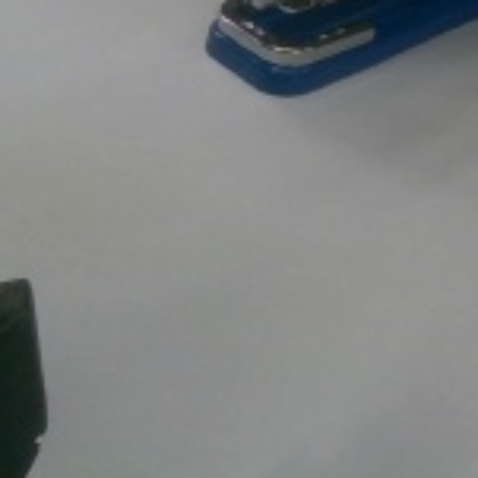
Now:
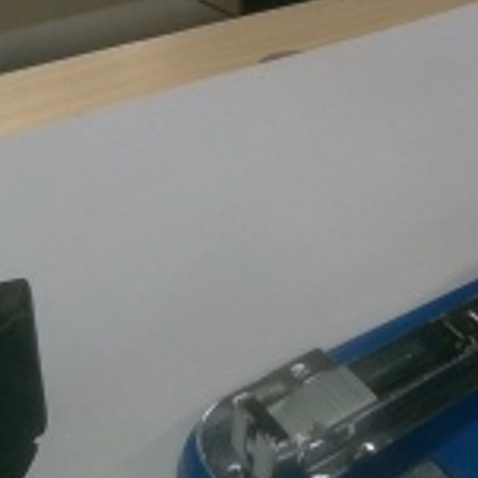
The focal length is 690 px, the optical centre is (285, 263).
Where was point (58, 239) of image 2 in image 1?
out of view
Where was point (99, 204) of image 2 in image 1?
out of view
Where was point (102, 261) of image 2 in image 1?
out of view
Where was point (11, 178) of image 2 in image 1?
out of view
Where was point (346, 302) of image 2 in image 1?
out of view
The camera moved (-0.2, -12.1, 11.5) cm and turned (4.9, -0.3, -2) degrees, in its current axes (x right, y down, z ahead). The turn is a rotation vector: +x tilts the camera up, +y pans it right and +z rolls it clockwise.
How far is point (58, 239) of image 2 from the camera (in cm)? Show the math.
Same point in image 1: out of view, so can't triangulate
Estimated depth ≈ 24.5 cm
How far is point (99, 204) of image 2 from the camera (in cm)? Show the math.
Same point in image 1: out of view, so can't triangulate
Estimated depth ≈ 26.2 cm
